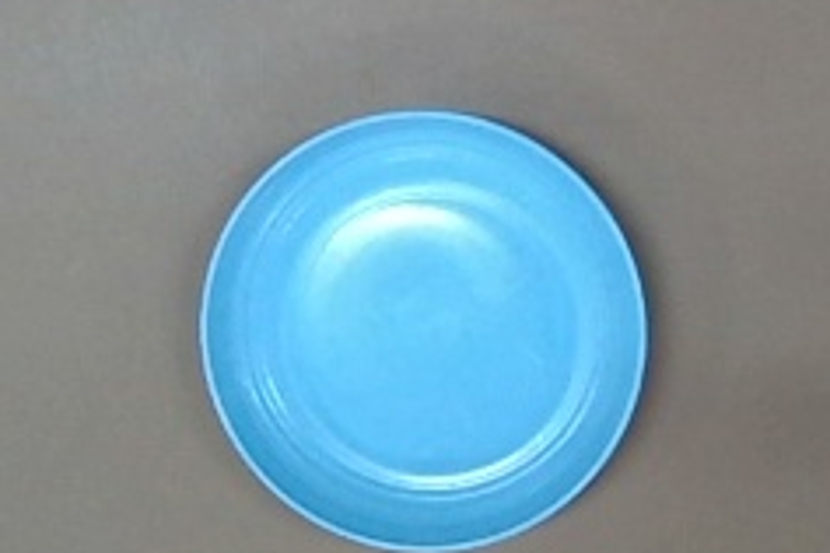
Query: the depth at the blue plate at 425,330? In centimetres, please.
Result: Its depth is about 62.4cm.
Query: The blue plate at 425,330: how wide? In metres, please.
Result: Around 0.201m, I'd say.
